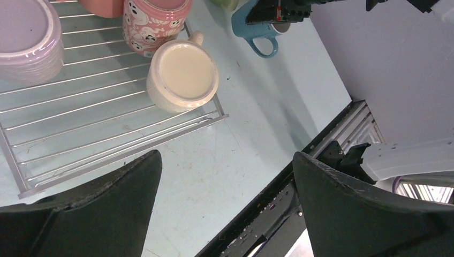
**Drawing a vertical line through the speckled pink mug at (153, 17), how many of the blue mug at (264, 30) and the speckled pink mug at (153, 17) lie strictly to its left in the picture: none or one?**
none

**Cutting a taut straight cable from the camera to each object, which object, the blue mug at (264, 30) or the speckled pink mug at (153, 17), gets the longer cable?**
the blue mug

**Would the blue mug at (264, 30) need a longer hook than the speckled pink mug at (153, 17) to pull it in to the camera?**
yes

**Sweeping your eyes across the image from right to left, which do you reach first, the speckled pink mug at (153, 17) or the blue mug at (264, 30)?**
the blue mug

